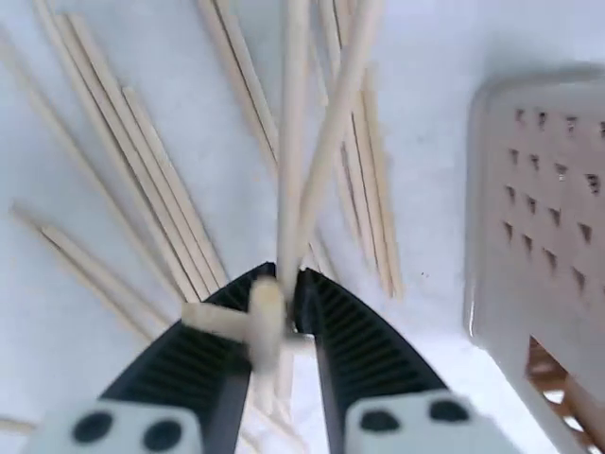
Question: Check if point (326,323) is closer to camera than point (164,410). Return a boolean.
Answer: False

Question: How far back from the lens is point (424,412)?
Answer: 7.7 cm.

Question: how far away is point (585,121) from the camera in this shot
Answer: 12.7 cm.

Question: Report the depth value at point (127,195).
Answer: 19.5 cm.

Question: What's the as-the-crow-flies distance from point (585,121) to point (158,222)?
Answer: 17.3 cm.

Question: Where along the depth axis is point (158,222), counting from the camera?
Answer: 20.1 cm.

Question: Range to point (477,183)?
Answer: 20.1 cm.

